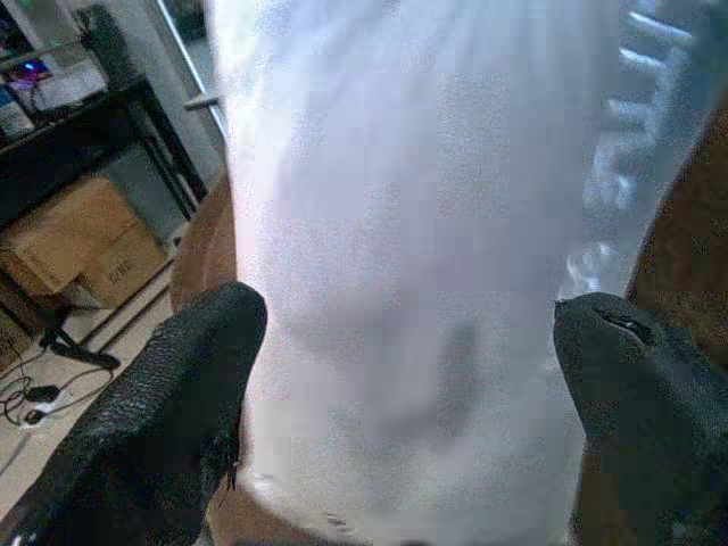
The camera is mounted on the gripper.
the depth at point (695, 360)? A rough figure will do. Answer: 7 cm
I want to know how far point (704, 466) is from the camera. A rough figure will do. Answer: 6 cm
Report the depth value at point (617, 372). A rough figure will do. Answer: 8 cm
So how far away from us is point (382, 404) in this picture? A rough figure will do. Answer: 21 cm
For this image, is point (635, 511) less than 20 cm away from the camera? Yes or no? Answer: Yes
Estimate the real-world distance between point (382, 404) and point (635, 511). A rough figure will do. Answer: 14 cm
